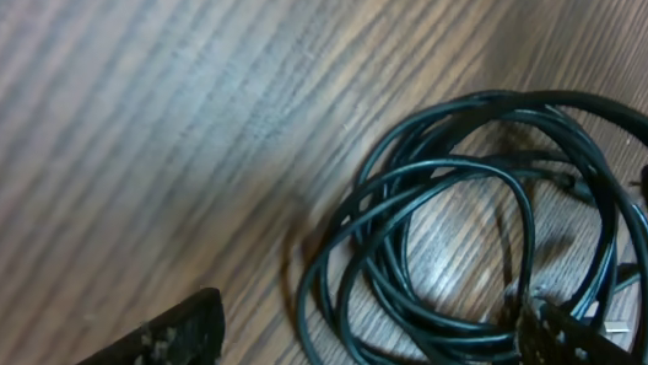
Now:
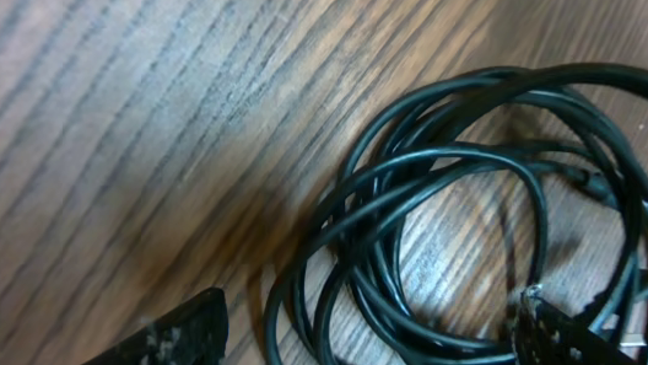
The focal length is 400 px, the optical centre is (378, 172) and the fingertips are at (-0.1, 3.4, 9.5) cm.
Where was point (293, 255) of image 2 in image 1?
[319, 247]
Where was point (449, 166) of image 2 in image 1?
[446, 174]
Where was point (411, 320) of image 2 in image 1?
[418, 305]
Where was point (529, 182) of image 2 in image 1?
[515, 188]
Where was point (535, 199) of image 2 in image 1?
[521, 203]
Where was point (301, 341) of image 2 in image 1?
[324, 320]
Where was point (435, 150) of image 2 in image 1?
[432, 161]
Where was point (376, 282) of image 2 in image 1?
[386, 272]
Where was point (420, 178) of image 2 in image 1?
[421, 184]
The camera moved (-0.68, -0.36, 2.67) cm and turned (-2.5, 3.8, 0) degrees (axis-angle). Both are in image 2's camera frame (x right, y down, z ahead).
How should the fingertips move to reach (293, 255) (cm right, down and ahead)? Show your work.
In image 1: (319, 247)
Lens distortion: small
Without the rotation = (319, 247) rotated by (2.5, -3.8, 0) degrees = (292, 230)
Shift in y = 230 - 255 = -25 px
Pixels from centre = 230 - 172 = 58 px
Depth = (focal length * move down - pixels from centre * move ahead) / shift = (400 * (-0.36) - 58 * 2.67) / (-25) = (-144 - 154.86) / (-25) = -298.86 / (-25) = 12.0 cm
Right of the camera = (x - centre x) * depth / focal length = (293 - 378) * 12.0 / 400 = -2.5 cm
Down from the camera = (y - centre y) * depth / focal length = (255 - 172) * 12.0 / 400 = 2.5 cm
Offset = (right, down, depth) - fingertips = (-2.5, 2.5, 12.0) - (-0.1, 3.4, 9.5) = (-2.4, -0.9, 2.5) cm
Would the fingertips close on that exact spot? no
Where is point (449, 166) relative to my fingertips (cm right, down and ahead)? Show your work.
In image 1: (446, 174)
Lens distortion: small
Without the rotation = (446, 174) rotated by (2.5, -3.8, 0) degrees = (419, 157)
Shift in x = 419 - 449 = -30 px
Pixels from centre = 419 - 378 = 41 px
Depth = (focal length * move right - pixels from centre * move ahead) / shift = (400 * (-0.68) - 41 * 2.67) / (-30) = (-272 - 109.47) / (-30) = -381.47 / (-30) = 12.7 cm
Right of the camera = (x - centre x) * depth / focal length = (449 - 378) * 12.7 / 400 = 2.3 cm
Down from the camera = (y - centre y) * depth / focal length = (166 - 172) * 12.7 / 400 = -0.2 cm
Offset = (right, down, depth) - fingertips = (2.3, -0.2, 12.7) - (-0.1, 3.4, 9.5) = (2.4, -3.6, 3.2) cm
Would the fingertips close on that exact spot? no
